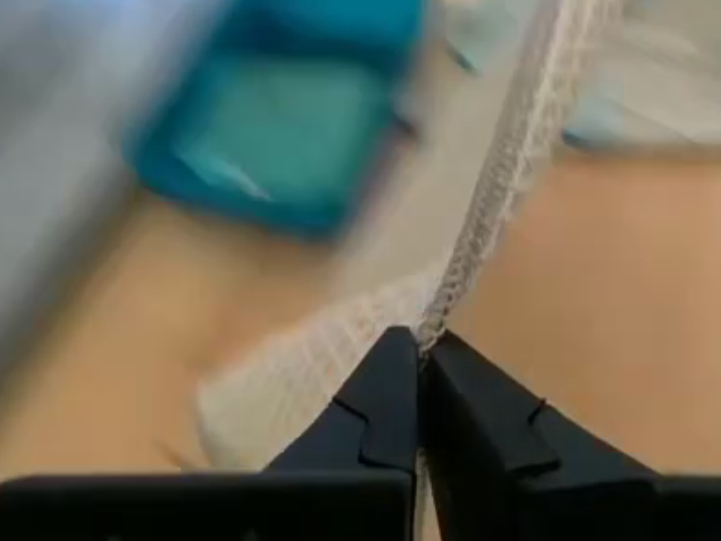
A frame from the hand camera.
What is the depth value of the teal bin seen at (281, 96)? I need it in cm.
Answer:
51.2
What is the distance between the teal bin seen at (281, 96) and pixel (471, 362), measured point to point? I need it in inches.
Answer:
18.1
